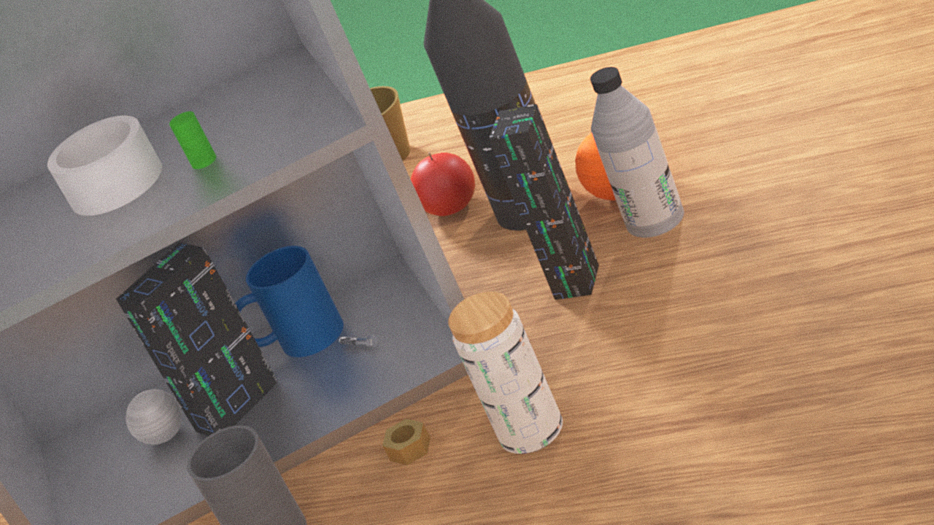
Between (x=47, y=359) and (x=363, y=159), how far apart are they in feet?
1.314

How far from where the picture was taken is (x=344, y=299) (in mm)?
1744

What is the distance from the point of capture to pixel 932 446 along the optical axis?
128.8 cm

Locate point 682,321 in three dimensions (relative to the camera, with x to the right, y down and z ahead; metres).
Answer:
(0.208, 0.057, 1.531)

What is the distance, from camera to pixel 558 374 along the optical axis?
153.4cm

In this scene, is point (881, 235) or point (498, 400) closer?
point (498, 400)

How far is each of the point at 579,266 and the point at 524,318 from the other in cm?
8.1

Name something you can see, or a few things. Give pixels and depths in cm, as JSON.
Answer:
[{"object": "box", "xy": [544, 201], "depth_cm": 155.7}, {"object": "mug", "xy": [292, 302], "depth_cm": 164.3}]

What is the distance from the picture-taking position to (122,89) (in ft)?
5.199

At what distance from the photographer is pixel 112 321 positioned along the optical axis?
1692 millimetres

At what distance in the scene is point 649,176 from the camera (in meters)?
1.623

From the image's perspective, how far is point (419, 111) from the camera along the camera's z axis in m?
2.076

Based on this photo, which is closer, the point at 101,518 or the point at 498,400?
the point at 498,400

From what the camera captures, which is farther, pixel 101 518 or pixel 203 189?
pixel 101 518

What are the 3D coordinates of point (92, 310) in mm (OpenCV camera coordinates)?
(-395, 50, 1678)

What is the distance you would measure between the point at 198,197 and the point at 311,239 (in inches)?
12.18

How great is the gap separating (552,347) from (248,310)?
14.45 inches

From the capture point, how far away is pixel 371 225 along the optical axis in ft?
5.729
